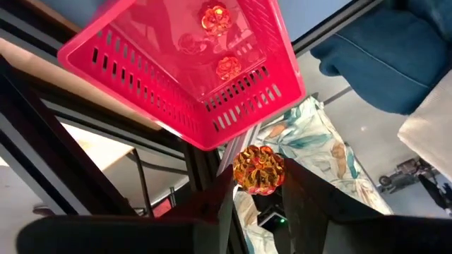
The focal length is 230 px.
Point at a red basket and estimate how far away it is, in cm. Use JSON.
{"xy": [146, 53], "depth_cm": 18.7}
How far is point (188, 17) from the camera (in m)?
0.173
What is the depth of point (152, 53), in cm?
18.8
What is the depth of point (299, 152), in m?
1.745
